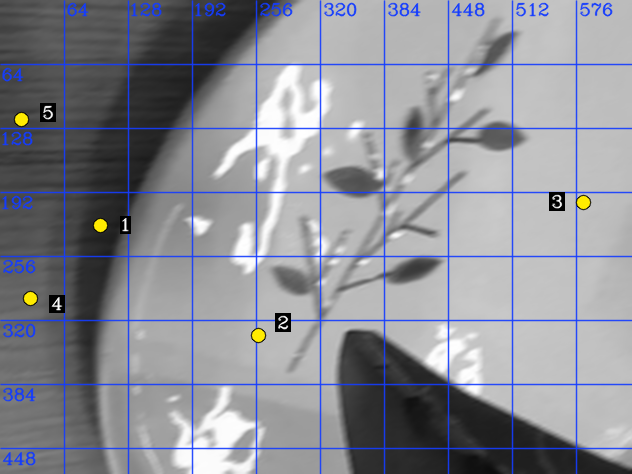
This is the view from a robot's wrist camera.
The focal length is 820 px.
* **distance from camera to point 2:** 18.9 centimeters
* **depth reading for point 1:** 16.8 centimeters
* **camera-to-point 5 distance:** 15.0 centimeters
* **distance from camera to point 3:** 22.0 centimeters
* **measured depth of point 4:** 16.8 centimeters
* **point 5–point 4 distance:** 4.0 centimeters
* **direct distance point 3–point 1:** 12.4 centimeters
